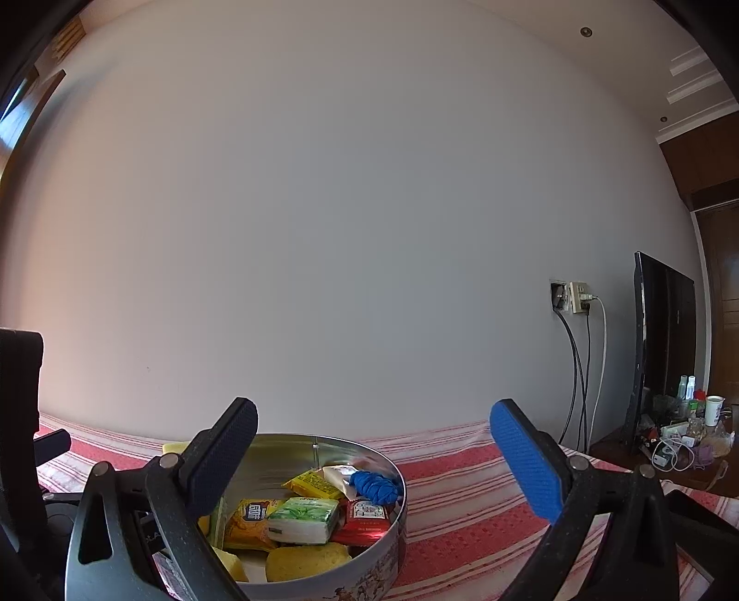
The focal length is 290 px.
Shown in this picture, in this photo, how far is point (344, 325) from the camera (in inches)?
18.69

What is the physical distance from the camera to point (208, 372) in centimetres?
42.4

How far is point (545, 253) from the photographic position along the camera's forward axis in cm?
58.7

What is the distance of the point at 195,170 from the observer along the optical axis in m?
0.413

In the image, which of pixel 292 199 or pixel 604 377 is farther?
pixel 604 377

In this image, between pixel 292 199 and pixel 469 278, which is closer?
pixel 292 199

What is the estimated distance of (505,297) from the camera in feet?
1.810

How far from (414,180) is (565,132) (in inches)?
28.16

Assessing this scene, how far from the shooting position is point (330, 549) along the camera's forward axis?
164 millimetres

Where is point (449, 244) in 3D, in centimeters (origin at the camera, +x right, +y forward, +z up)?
(15.2, 52.3, 14.3)

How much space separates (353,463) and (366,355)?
20.6cm

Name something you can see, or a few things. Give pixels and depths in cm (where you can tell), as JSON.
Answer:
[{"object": "dark monitor", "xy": [665, 333]}, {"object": "blue knotted rope", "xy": [375, 486]}, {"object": "red packet", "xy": [365, 520], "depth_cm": 19.7}, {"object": "green tissue pack", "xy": [303, 520], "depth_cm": 17.5}, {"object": "cluttered side table", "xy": [684, 435]}]

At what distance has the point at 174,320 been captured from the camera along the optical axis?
1.353 ft

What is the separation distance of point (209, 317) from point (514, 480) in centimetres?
51.6

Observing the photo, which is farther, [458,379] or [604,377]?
[604,377]

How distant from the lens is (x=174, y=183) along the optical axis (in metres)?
0.404

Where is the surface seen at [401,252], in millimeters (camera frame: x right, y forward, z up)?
(54, 500, 118)

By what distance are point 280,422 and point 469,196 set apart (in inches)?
22.56
